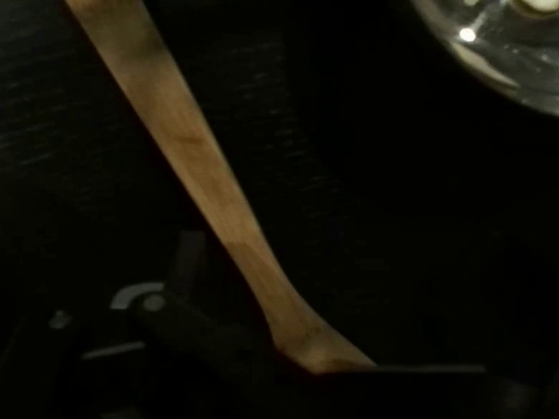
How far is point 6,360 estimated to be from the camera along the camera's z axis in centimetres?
9.3

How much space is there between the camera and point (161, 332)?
0.342 feet

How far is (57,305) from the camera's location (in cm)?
18.2

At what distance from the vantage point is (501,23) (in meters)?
0.174

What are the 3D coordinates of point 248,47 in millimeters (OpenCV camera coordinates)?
(-11, -54, 174)

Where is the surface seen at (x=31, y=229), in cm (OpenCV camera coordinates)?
(-8.5, 0.7, 17.5)

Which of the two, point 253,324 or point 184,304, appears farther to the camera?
point 253,324

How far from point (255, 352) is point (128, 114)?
0.355 ft

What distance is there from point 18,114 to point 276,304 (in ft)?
0.362

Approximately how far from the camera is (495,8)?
6.95 inches

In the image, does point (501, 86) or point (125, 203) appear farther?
point (125, 203)

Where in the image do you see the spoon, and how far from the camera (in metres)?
(183, 131), 0.174 metres

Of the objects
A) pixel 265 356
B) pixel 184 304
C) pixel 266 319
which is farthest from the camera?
pixel 266 319

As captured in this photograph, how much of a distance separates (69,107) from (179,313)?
93mm

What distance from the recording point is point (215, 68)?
0.571ft

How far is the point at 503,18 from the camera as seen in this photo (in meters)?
0.175

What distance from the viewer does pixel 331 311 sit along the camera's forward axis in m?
0.199

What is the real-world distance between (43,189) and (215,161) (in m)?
0.059
